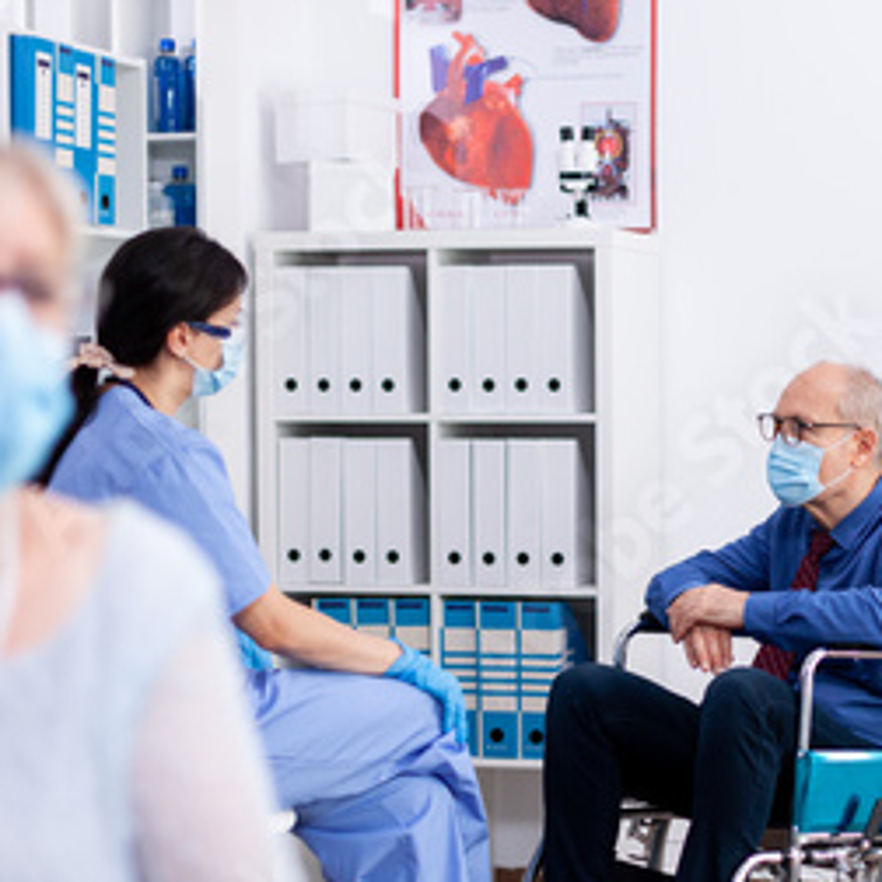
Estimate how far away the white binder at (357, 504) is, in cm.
364.1
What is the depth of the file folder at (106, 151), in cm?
312.9
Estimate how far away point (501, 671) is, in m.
3.600
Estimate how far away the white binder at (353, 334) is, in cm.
365.2
